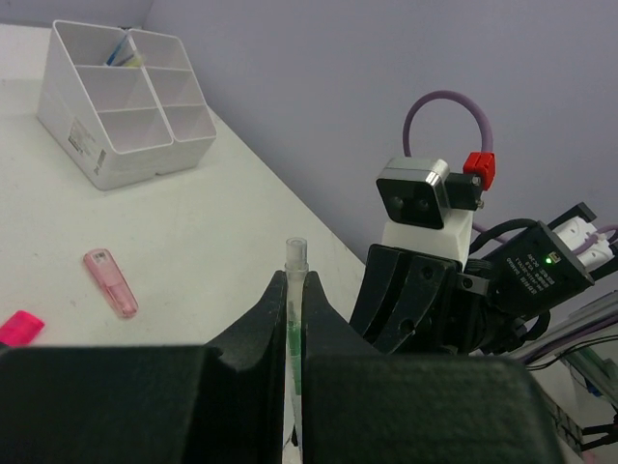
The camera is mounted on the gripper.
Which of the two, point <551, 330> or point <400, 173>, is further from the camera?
point <551, 330>
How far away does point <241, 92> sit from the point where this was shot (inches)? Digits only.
30.7
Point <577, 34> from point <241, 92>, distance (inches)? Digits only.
23.0
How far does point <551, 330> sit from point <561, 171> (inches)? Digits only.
11.6
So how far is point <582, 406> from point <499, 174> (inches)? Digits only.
32.0
